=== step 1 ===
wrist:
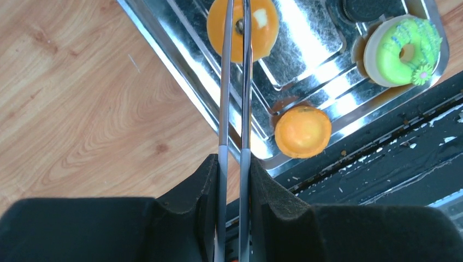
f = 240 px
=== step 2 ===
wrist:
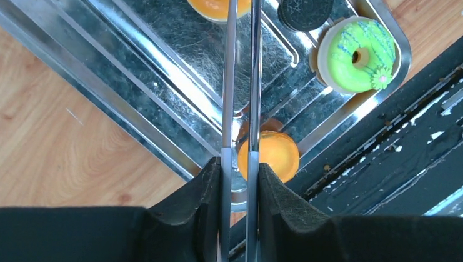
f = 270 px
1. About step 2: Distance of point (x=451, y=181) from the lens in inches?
12.1 in, roughly.
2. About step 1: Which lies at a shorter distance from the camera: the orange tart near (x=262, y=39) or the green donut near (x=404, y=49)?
I'd say the orange tart.
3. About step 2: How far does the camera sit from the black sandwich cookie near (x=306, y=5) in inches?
About 9.2 in.
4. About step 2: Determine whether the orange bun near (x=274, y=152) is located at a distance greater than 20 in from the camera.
Nope.
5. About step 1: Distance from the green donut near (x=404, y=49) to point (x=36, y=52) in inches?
Around 15.3 in, point to point.
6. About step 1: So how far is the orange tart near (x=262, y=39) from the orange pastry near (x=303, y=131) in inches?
The distance is about 4.4 in.
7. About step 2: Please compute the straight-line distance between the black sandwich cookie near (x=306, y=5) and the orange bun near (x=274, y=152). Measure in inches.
~5.4 in
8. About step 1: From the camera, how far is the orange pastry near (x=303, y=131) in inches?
That's 10.2 in.
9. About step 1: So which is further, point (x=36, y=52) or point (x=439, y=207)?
I'd go with point (x=439, y=207).
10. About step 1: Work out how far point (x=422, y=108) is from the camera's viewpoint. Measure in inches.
Its depth is about 11.8 in.
